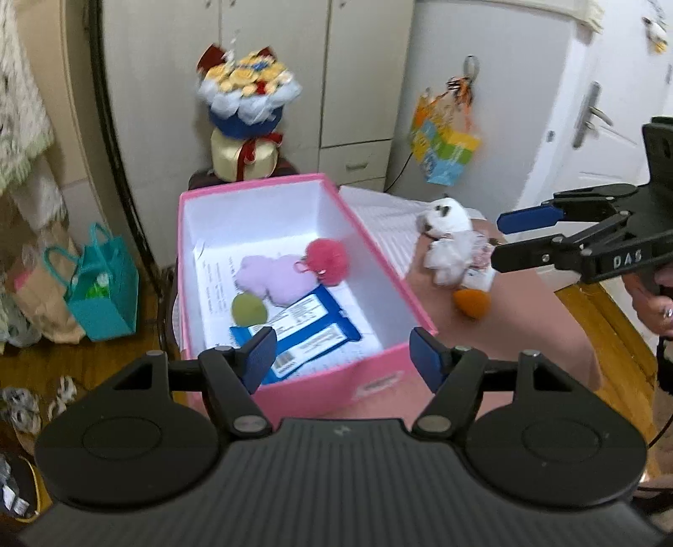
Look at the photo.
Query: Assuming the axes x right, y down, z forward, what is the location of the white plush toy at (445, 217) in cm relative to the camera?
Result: (17.2, -6.7, 48.7)
